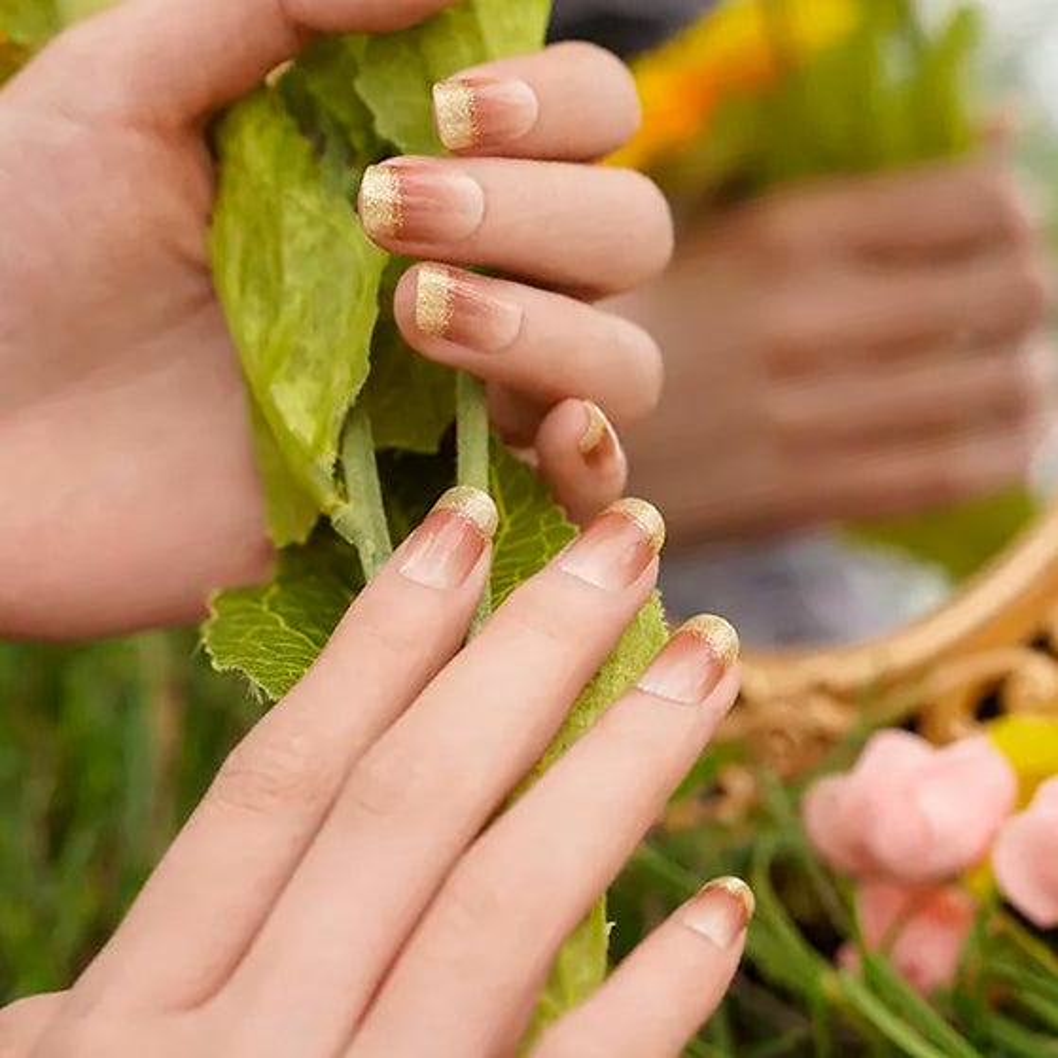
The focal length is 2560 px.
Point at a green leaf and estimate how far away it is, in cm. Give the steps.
Position in the image: (292, 286)
Edge pixels: (262, 89), (326, 510)
Size in the image = √((326 − 262)² + (510 − 89)²) = 426 px
True size ≈ 5.6 cm
Distance = focal length × true size ÷ size in the image = 2560 × 5.6 ÷ 426 = 33.7 cm
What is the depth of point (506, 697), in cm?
29.1
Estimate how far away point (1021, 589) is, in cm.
43.7
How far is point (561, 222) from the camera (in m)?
0.34
